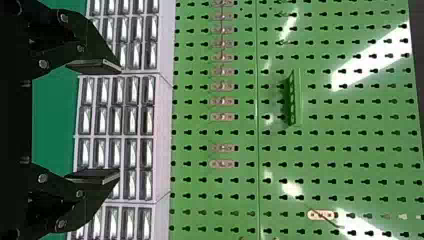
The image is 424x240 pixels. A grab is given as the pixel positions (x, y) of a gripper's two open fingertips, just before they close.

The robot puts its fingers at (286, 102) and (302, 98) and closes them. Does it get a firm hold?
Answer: Yes

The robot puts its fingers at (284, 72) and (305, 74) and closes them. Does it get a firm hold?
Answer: No

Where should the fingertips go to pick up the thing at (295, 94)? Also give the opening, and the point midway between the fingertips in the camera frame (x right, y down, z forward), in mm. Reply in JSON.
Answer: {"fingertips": [[283, 91], [305, 106]], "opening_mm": 79, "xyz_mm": [246, -69, 650]}

